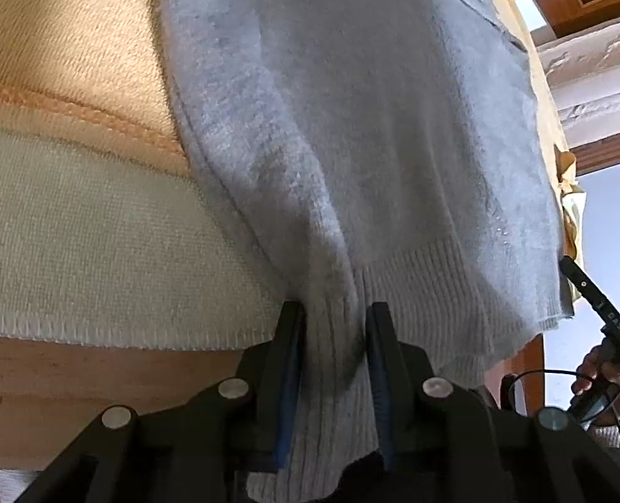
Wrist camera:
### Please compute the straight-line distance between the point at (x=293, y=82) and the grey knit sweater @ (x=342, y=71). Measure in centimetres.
3.5 cm

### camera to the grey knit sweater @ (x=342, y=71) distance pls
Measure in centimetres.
16.5 cm

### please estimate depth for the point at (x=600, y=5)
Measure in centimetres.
61.2 cm

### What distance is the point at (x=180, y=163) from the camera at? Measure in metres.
0.112 m

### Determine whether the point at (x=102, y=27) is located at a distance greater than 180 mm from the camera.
no

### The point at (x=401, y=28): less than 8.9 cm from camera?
no

